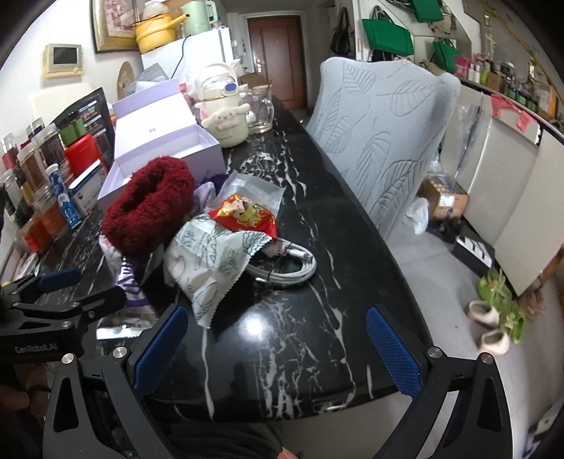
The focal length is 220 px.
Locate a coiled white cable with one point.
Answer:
(289, 268)

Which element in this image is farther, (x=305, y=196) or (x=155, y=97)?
(x=155, y=97)

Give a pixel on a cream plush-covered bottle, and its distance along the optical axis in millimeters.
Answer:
(226,120), 369 millimeters

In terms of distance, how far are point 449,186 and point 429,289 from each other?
29.89 inches

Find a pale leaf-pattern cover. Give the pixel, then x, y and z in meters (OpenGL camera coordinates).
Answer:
[381,134], at (0.189, 0.193, -0.330)

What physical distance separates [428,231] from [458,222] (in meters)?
0.285

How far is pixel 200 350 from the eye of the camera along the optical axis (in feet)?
0.503

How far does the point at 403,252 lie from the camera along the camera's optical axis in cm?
110.5

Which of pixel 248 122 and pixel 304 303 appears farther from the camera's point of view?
pixel 248 122

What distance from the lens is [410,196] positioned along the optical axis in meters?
0.299

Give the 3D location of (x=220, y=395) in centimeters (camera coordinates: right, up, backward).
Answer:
(-4.2, -11.4, -12.6)

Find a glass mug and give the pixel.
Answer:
[263, 113]

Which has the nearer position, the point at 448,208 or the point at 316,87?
the point at 448,208

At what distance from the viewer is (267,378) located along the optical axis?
0.444 feet

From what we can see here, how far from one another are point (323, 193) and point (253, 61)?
156.26 inches

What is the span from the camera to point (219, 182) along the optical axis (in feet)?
1.060

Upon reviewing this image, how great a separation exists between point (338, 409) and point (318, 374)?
3.4 cm

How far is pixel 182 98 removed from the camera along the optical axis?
496mm

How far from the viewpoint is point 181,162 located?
19.4cm

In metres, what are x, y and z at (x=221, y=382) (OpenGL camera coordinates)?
(-0.042, -0.106, -0.134)

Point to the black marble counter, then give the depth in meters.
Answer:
(310, 318), 0.167 meters

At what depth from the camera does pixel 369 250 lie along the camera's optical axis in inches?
8.25
